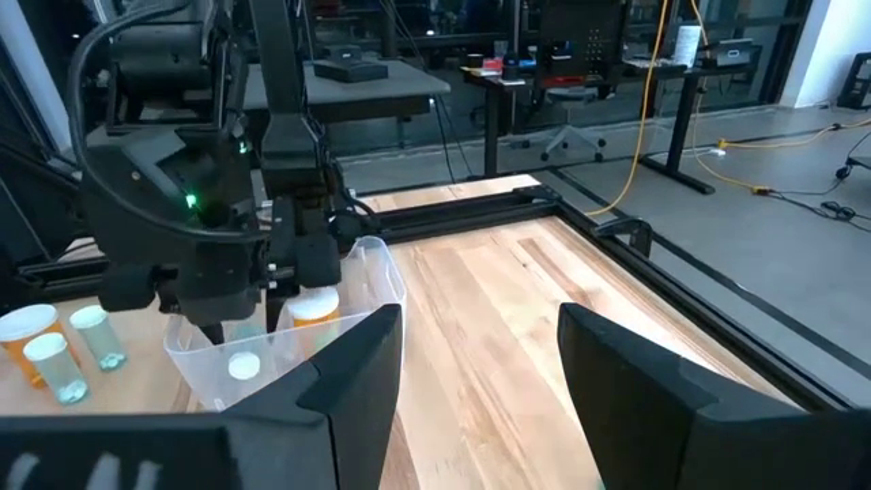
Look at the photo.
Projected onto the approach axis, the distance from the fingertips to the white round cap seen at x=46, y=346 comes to 21.3 cm.
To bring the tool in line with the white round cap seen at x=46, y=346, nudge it left.
